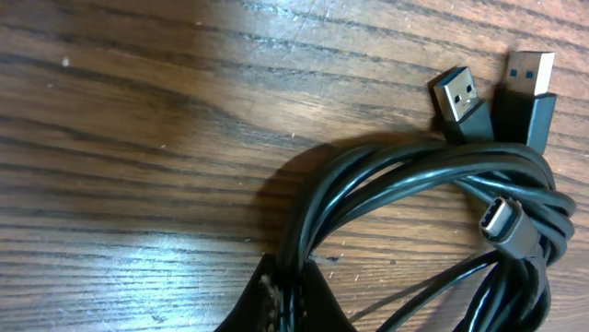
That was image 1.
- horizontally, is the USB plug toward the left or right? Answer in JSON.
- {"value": "right"}
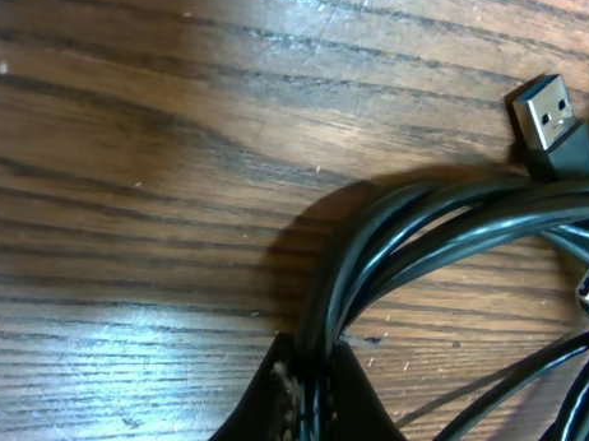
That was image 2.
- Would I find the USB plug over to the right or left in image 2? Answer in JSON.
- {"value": "right"}
